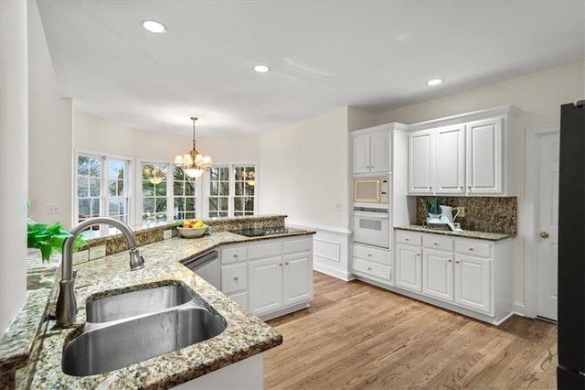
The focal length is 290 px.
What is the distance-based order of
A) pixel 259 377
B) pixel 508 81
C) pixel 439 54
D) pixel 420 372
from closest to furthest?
1. pixel 259 377
2. pixel 420 372
3. pixel 439 54
4. pixel 508 81

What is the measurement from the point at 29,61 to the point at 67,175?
5.86ft

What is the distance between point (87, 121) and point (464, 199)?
584 centimetres

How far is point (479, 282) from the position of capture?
3.06 metres

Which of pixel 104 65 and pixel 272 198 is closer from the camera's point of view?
pixel 104 65

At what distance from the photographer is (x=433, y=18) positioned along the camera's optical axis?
7.06 feet

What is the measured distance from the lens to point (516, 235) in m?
3.23

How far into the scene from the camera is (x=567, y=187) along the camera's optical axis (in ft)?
3.16

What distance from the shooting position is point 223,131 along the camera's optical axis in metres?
6.12

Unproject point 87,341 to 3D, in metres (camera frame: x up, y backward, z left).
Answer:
(-0.57, -1.12, 0.80)

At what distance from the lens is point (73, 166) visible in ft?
14.8

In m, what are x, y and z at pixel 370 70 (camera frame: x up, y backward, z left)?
(1.33, -3.10, -0.84)

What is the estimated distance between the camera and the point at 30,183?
362 cm

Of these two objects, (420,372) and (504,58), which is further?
(504,58)

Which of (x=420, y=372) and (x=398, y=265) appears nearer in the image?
(x=420, y=372)

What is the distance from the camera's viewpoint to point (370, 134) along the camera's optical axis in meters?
4.13

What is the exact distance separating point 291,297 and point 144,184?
4445mm

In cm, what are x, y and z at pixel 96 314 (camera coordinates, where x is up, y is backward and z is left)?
(-59, -142, 96)

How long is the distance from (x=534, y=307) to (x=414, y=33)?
3.09m

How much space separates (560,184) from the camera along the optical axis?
97cm

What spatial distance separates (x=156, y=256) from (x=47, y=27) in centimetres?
199

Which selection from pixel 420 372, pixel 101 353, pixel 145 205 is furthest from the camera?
pixel 145 205

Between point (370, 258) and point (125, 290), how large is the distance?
332cm
